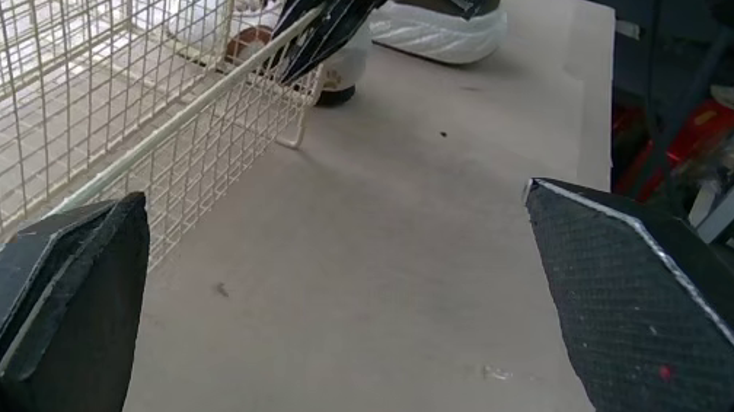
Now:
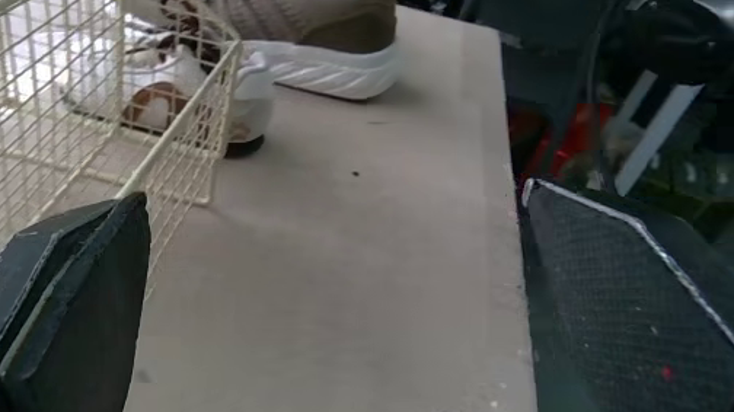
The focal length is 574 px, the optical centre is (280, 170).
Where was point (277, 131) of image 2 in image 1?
[368, 85]
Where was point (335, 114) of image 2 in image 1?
[429, 76]
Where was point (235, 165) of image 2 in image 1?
[324, 112]
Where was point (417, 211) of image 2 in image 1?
[503, 176]
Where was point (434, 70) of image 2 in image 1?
[538, 43]
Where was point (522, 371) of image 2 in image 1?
hidden
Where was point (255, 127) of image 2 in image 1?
[347, 77]
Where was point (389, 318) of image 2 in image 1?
[462, 270]
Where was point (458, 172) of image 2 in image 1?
[551, 144]
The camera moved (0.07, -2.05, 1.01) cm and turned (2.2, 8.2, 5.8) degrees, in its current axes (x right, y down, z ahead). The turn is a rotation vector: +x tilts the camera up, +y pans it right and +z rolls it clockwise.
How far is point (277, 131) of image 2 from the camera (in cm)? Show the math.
In image 1: (368, 85)
Lens distortion: small
Corrected for the turn = (368, 85) rotated by (-2.2, -8.2, -5.8) degrees = (277, 104)
Parallax in y = 104 − 131 = -27 px
Pixels from centre = 104 − 170 = -66 px
Depth = (focal length × move down − pixels from centre × move ahead) ÷ parallax = (574 × (-2.05) − (-66) × 1.01) ÷ (-27) = (-1176.7 − (-66.66)) ÷ (-27) = -1110.04 ÷ (-27) = 41.1 cm
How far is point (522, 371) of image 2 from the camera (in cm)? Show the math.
In image 1: hidden, so can't triangulate
Estimated depth ≈ 27.8 cm
